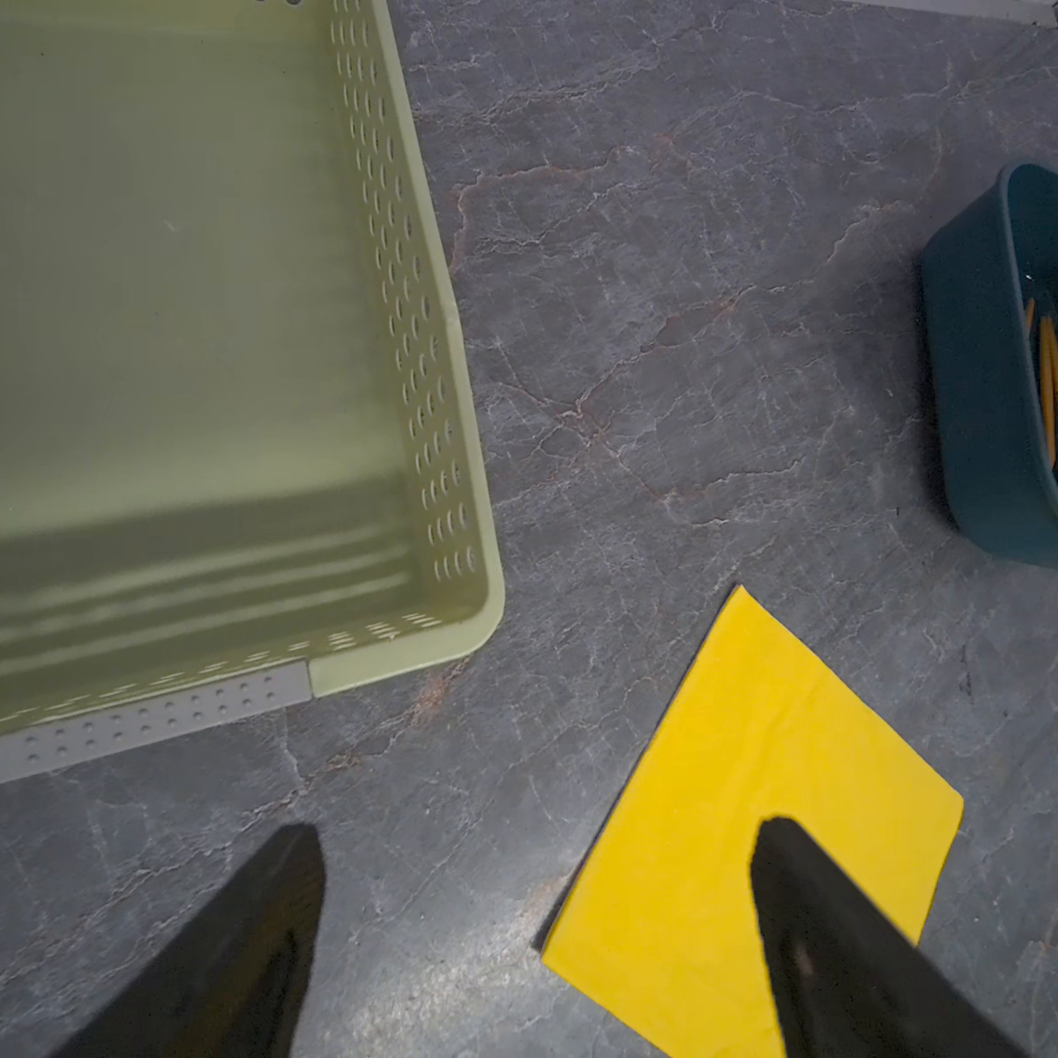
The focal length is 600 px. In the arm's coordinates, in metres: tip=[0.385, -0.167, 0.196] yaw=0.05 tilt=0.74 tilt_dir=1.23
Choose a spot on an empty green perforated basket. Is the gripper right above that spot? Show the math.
Empty green perforated basket: pixel (403, 274)
Where the gripper would land: (384, 734)
Offset right in the picture ≈ -0.007 m, ignoring height (the point only appears right of the landing spot because of the viewpoint)
Offset up in the picture ≈ 0.172 m
Picture right, in the arm's axes = (cos(yaw), sin(yaw)) = (cos(0.05), sin(0.05)) = (0.999, 0.050)
Picture up, in the arm's axes = (-sin(yaw), cos(yaw)) = (-0.050, 0.999)
Move = offset right × picture right + offset up × picture up = -0.007 × (0.999, 0.050) + 0.172 × (-0.050, 0.999) = (-0.016, 0.171) m
Goal = tip + move = (0.385, -0.167) + (-0.016, 0.171) = (0.369, 0.004) m
Distance to move = √((-0.016)² + 0.171²) = 0.172 m
Lined up (within 0.02 m)? 0.172 ≥ 0.02, so no
